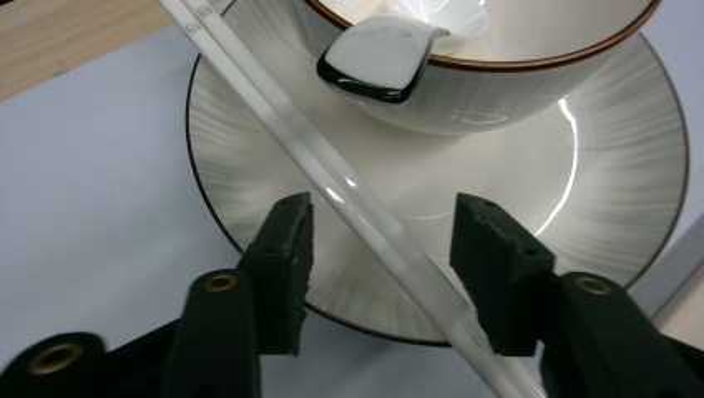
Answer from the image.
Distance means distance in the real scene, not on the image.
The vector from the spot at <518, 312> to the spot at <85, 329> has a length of 15 cm.
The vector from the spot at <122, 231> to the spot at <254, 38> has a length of 10 cm.
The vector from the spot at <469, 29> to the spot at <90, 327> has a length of 19 cm.
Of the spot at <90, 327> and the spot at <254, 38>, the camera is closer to the spot at <90, 327>.
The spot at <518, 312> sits 7 cm from the camera.
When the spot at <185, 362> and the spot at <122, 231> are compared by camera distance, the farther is the spot at <122, 231>.
